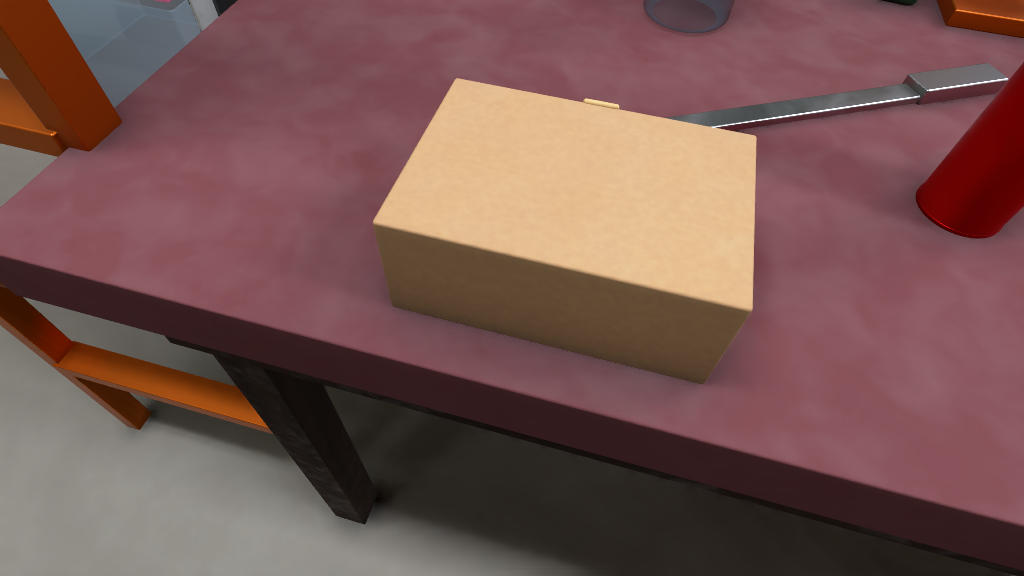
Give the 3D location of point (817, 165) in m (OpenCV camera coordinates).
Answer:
(0.249, -0.100, 0.466)

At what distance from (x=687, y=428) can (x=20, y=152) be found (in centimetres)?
204.6

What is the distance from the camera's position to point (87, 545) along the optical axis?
3.370 ft

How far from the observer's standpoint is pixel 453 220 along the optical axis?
12.08 inches

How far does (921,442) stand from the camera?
326 mm

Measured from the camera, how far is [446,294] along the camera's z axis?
0.339m

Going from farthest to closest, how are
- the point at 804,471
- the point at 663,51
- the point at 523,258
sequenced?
the point at 663,51, the point at 804,471, the point at 523,258

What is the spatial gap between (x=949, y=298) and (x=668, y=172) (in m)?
0.225

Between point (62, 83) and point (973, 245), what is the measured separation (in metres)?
0.672

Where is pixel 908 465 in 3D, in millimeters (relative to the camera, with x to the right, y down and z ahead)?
(220, 98, 317)

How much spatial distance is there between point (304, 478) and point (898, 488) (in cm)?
104.2

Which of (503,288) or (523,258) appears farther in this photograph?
(503,288)

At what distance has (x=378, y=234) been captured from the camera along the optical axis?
1.021 feet

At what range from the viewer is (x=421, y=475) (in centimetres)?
112.2

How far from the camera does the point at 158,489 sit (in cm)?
108.9

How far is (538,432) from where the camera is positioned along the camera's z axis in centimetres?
37.3

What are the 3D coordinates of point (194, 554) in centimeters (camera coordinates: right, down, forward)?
(-56.9, 47.7, 102.4)

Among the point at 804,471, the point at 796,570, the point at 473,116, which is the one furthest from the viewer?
the point at 796,570

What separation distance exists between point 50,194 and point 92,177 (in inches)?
1.14

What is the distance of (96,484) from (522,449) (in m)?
0.819

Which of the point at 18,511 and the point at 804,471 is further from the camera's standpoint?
the point at 18,511

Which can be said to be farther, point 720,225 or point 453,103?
point 453,103

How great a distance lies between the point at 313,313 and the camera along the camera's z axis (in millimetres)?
364
